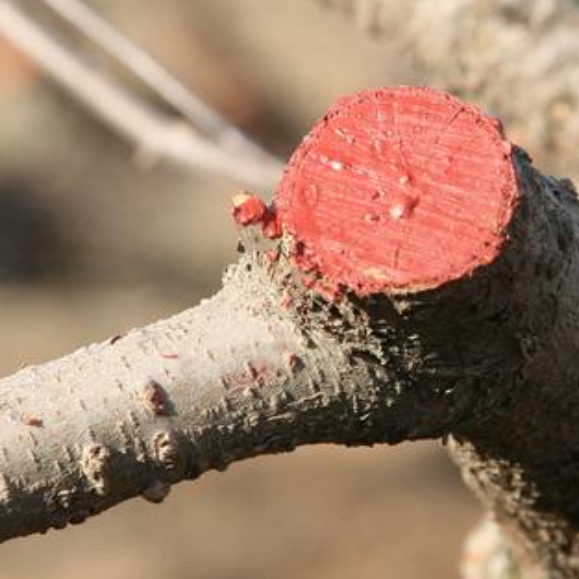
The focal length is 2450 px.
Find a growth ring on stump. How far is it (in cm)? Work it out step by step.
Position in the image: (398, 191)
Edges: (280, 219), (511, 165)
Size in the image = √((511 - 280)² + (219 - 165)²) = 237 px
True size ≈ 4.0 cm
Depth = focal length × true size / size in the image = 2450 × 4.0 / 237 = 41.4 cm
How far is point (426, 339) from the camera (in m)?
0.420
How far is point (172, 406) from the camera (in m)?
0.418
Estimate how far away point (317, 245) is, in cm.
41.0
